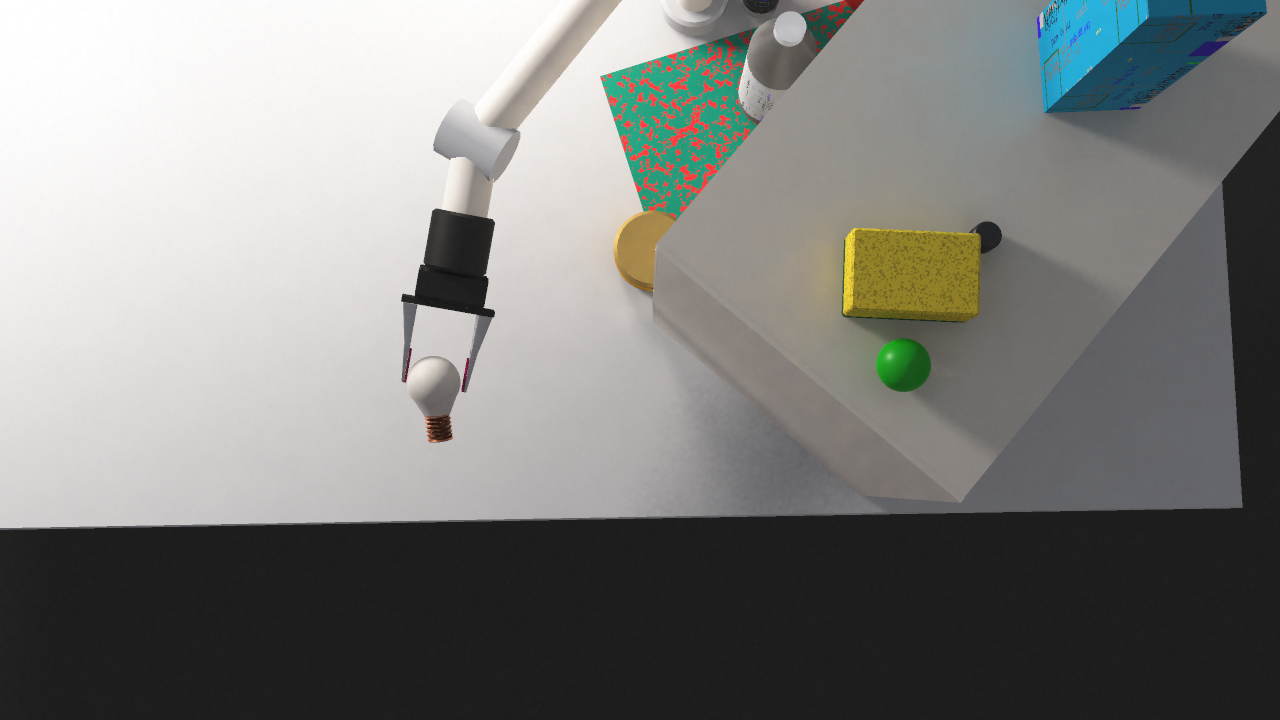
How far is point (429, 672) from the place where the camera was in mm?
2168

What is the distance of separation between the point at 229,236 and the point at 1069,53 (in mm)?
916

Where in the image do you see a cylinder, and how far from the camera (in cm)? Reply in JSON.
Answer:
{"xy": [988, 235], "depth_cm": 93.4}

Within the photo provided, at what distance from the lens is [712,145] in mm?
1403

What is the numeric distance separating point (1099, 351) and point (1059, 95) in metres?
0.529

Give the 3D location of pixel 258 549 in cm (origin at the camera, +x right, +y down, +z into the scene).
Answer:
(-66.6, 33.1, 218.9)

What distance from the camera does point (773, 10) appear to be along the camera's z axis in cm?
141.0

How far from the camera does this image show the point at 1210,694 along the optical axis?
2160 mm

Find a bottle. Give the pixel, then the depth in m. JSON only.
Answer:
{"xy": [774, 63], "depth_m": 1.233}

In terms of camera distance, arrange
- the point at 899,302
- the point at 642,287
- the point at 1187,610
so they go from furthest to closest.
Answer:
1. the point at 1187,610
2. the point at 642,287
3. the point at 899,302

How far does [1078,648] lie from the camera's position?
2.168 metres

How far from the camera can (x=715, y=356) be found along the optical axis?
49.18 inches

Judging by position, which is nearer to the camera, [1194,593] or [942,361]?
[942,361]

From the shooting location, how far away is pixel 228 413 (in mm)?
1378

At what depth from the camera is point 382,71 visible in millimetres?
1414

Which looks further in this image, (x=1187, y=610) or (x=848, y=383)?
(x=1187, y=610)

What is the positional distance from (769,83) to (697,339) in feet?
0.884

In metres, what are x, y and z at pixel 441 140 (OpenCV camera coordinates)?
(-0.187, -0.207, 1.179)

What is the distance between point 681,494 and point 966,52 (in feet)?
1.941
